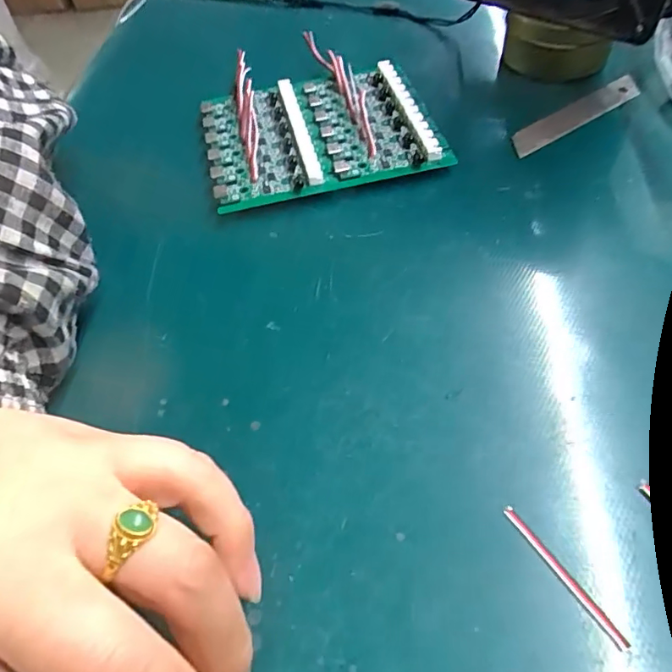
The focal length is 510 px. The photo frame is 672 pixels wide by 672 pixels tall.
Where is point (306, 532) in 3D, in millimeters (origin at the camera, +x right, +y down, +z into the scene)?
(-10, 67, 174)

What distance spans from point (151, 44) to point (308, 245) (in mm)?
366

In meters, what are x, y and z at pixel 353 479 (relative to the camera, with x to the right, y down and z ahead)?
(0.006, 0.051, 0.184)

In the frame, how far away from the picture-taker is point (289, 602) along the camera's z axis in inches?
6.36

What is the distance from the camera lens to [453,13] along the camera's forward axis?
0.34m

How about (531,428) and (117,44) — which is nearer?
(531,428)

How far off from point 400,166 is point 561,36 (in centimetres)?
12.4

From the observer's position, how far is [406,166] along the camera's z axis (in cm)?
26.6

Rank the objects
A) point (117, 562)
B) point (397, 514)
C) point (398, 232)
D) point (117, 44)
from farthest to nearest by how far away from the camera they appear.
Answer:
point (117, 44), point (398, 232), point (397, 514), point (117, 562)

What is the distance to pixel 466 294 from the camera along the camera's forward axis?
0.23 meters

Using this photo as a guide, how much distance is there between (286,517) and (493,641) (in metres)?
0.07

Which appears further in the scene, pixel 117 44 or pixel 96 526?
pixel 117 44

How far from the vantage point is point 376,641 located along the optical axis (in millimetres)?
154

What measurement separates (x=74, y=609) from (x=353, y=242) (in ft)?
0.61

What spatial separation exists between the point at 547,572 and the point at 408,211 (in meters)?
0.17

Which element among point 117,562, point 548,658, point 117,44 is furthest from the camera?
point 117,44

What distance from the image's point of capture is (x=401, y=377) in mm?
207

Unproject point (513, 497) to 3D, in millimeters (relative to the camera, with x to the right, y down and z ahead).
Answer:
(60, 55, 174)

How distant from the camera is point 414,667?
5.88 inches

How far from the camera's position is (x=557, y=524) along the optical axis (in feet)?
0.55

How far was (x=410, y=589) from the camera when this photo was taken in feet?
0.53

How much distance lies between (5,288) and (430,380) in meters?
0.15
